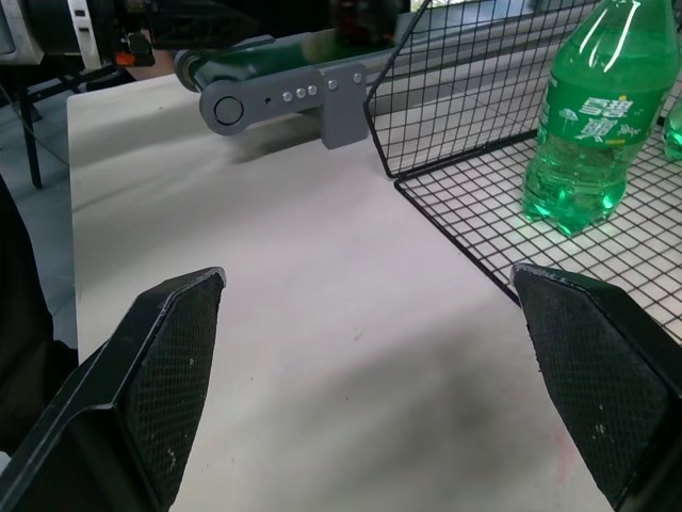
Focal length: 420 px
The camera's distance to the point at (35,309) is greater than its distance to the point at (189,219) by 39.8 centimetres.
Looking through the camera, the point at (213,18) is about 27.8 centimetres away.
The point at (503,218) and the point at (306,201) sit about 14.3 centimetres from each other.
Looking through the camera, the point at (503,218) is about 29.4 centimetres away.
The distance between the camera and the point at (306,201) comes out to 31.9 centimetres.
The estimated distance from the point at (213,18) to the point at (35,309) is 66.0 centimetres.
